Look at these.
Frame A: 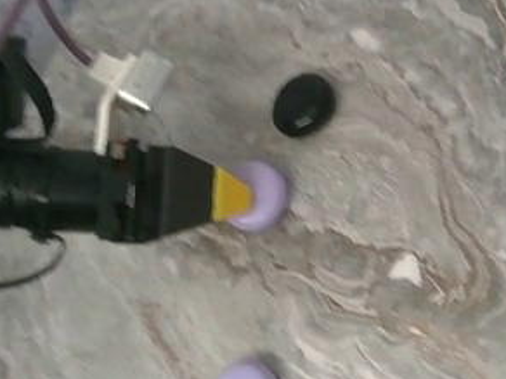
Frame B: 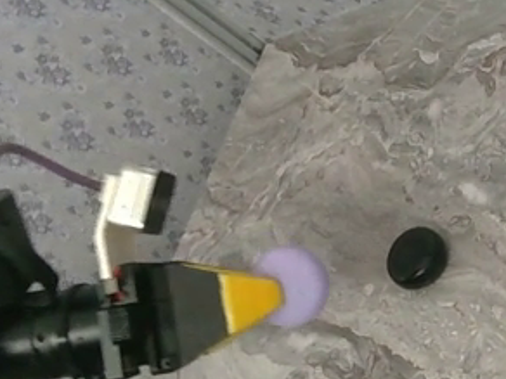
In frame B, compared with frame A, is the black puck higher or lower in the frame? lower
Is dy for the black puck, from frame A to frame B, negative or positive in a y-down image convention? positive
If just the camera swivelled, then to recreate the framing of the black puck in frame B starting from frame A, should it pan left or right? left
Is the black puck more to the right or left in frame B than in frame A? right
